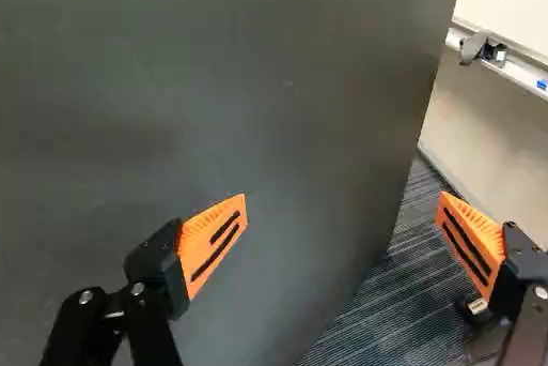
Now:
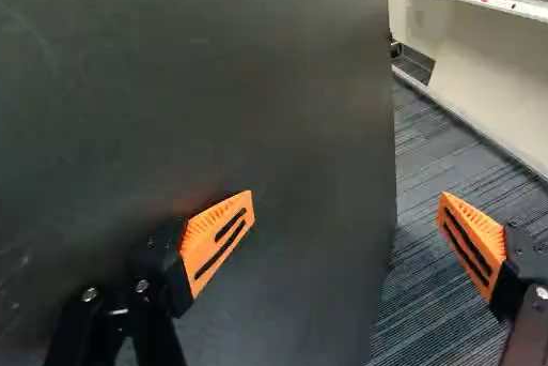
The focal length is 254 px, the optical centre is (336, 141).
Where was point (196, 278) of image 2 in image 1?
on the gripper
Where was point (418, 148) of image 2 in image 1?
hidden
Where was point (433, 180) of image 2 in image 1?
hidden
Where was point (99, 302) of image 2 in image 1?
on the gripper
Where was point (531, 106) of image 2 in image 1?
[453, 122]
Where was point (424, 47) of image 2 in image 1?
hidden
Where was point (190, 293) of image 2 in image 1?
on the gripper
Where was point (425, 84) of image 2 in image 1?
hidden
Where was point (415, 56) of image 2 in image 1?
hidden
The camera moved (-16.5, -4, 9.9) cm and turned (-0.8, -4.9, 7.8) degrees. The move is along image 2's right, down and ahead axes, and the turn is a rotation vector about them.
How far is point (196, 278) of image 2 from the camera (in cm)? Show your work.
Match in image 1: it moves with the camera, so can't triangulate
Depth by eye ≈ 12.9 cm
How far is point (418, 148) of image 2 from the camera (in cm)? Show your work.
Match in image 1: hidden, so can't triangulate
Depth by eye ≈ 131.5 cm
